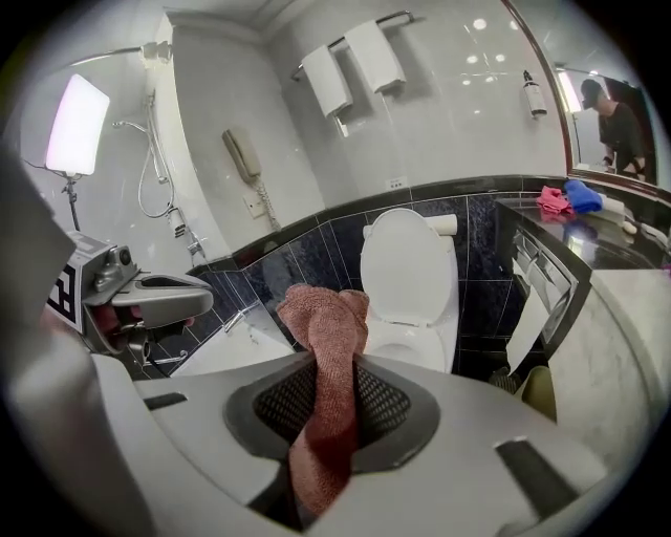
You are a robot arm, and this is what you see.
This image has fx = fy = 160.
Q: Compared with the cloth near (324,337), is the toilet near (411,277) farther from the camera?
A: Yes
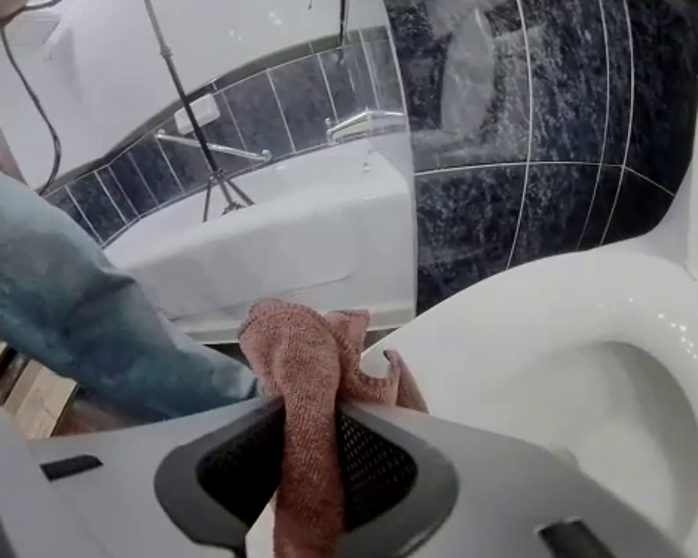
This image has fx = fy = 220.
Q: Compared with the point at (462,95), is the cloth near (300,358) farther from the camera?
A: No
